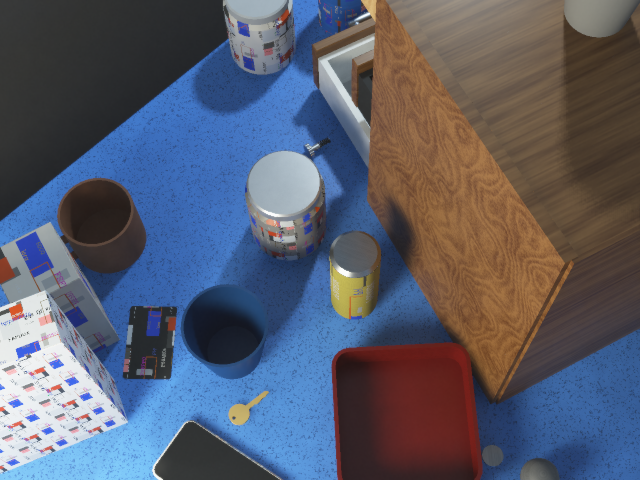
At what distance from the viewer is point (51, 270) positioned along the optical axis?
37.23 inches

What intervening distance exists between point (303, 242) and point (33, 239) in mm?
299

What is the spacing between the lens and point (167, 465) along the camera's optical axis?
1044 millimetres

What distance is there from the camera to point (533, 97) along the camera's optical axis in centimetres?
76.9

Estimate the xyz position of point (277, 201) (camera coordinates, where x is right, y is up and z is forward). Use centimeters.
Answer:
(-4.5, 4.1, 104.8)

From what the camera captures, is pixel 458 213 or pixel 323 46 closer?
pixel 458 213

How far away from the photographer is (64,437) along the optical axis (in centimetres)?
103.2

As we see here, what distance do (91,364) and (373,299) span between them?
12.33 inches

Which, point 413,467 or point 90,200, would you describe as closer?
point 413,467

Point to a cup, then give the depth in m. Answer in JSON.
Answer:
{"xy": [226, 330], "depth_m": 1.109}

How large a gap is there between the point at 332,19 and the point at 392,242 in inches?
11.86

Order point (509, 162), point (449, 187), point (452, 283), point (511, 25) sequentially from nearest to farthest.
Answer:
point (509, 162) → point (511, 25) → point (449, 187) → point (452, 283)

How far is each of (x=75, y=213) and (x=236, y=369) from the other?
28.1cm

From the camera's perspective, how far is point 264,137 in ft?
3.989

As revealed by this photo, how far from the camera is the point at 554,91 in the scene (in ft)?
2.530

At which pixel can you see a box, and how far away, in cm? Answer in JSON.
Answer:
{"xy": [60, 278], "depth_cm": 94.2}

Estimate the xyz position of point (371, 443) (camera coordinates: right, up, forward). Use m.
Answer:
(0.055, -0.218, 1.054)

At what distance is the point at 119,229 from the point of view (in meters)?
1.164

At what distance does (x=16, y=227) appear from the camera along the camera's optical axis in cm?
117.3
